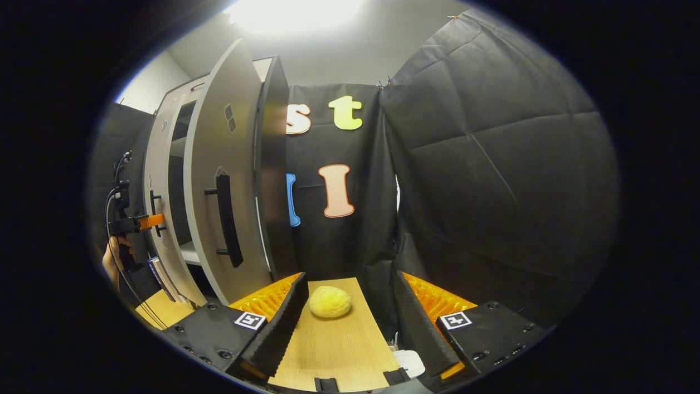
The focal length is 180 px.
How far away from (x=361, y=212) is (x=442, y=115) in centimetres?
72.1

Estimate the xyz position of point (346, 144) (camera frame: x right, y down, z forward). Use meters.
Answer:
(-0.021, -0.341, 0.983)

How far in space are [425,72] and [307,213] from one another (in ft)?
3.18

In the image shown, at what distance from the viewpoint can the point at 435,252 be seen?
2.090 feet

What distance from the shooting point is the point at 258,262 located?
0.35m

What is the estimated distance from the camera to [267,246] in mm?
407

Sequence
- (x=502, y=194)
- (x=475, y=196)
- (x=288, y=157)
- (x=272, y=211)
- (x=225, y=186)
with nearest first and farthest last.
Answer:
(x=225, y=186) < (x=502, y=194) < (x=475, y=196) < (x=272, y=211) < (x=288, y=157)

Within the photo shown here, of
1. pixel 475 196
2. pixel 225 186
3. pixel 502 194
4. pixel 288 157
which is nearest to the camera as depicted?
pixel 225 186

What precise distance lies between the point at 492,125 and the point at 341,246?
0.97 m

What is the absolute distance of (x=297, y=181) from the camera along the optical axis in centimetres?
93.9

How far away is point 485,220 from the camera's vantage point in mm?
371

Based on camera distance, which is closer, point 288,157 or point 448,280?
point 448,280

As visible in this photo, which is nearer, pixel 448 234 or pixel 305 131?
pixel 448 234

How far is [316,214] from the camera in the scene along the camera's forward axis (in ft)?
3.18

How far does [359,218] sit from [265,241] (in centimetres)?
67.3

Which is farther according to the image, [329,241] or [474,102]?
[329,241]

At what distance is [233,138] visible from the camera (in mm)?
268

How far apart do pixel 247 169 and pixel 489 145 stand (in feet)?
1.92

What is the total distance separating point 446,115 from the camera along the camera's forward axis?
45.5cm

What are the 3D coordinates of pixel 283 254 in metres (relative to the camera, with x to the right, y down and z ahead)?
(-0.224, 0.219, 0.546)

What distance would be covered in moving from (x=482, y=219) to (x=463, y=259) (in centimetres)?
18.4

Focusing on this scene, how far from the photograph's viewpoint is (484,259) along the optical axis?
1.218ft

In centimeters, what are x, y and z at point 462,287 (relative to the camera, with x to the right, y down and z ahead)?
(38.8, 35.3, 44.9)
